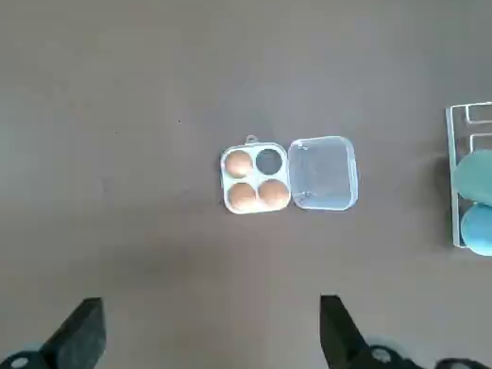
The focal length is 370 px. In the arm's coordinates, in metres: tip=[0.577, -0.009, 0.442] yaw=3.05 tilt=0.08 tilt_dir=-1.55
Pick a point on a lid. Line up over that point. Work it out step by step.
Lid: pixel (323, 175)
Spot straight below the gripper: (233, 197)
Error right in the picture ~ 0.137 m
Error up in the picture ~ 0.033 m
Picture right, in the arm's axes = (cos(yaw), sin(yaw)) = (cos(3.05), sin(3.05)) = (-0.996, 0.091)
Picture up, in the arm's axes = (-sin(yaw), cos(yaw)) = (-0.091, -0.996)
Move = error right * picture right + error up * picture up = 0.137 * (-0.996, 0.091) + 0.033 * (-0.091, -0.996) = (-0.139, -0.020) m
Goal = tip + move = (0.577, -0.009) + (-0.139, -0.020) = (0.438, -0.029) m
Length of the move = sqrt((-0.139)**2 + (-0.020)**2) = 0.140 m
Lined up to begin with (within 0.02 m)? 0.140 >= 0.02, so no
